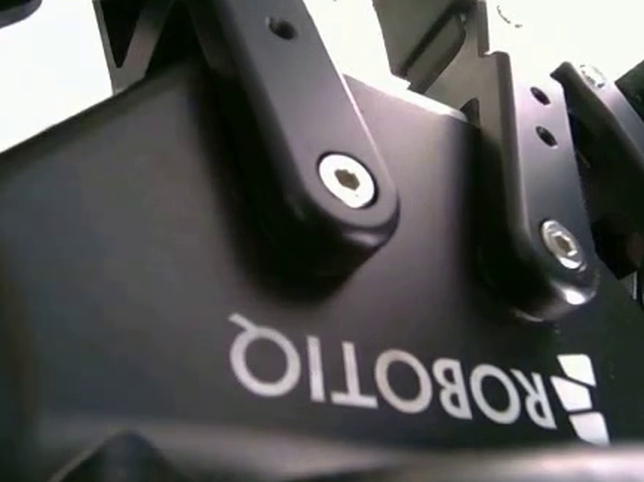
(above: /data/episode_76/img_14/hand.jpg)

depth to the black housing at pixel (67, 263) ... 60 millimeters
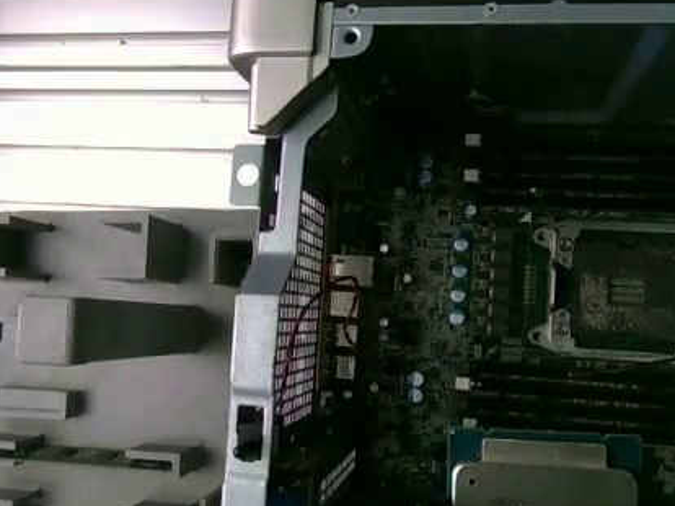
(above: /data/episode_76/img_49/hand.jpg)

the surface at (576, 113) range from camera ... 339 millimeters
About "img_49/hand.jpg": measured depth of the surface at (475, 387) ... 343 millimeters
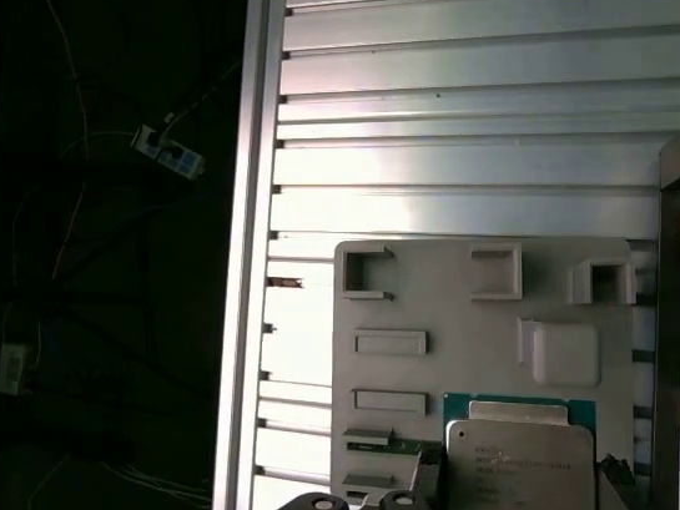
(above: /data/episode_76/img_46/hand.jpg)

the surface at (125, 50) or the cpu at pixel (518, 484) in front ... the cpu at pixel (518, 484)
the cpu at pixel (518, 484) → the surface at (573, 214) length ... 253 millimeters
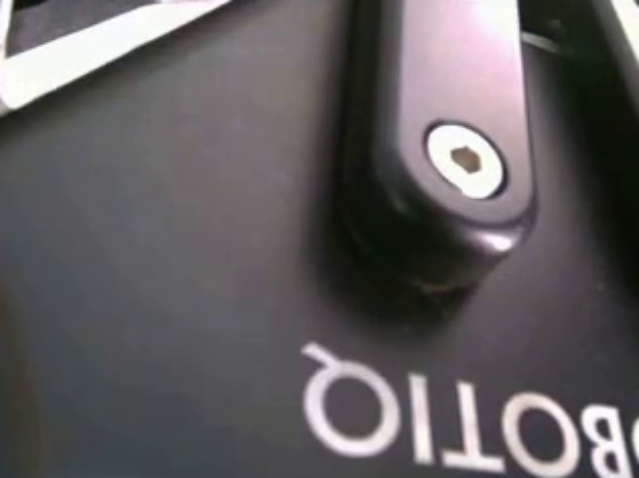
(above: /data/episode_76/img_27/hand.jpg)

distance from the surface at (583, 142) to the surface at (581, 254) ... 18 millimeters
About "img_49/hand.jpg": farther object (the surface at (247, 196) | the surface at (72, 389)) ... the surface at (72, 389)
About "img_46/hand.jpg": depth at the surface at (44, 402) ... 1336 millimeters
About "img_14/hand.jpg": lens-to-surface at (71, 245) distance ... 61 millimeters
